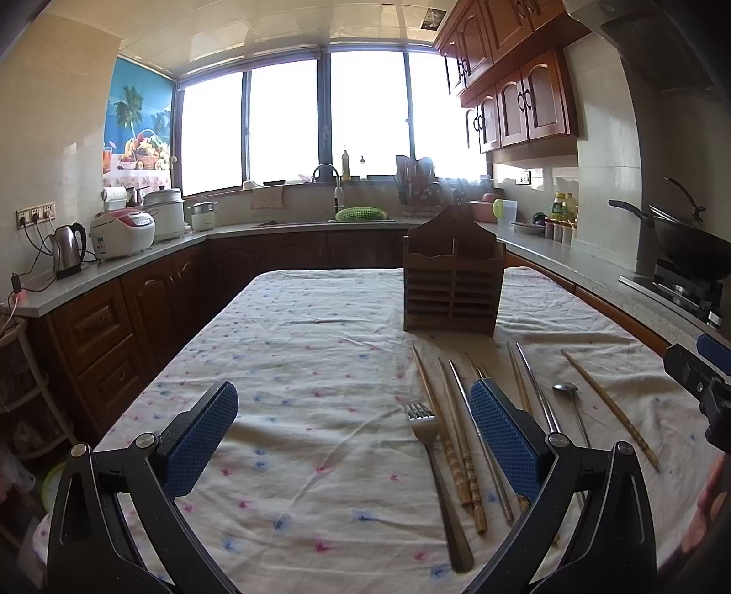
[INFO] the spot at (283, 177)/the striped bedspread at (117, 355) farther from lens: Not in view
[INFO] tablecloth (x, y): (297, 347)
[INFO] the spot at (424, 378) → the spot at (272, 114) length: 230.0 centimetres
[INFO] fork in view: 1
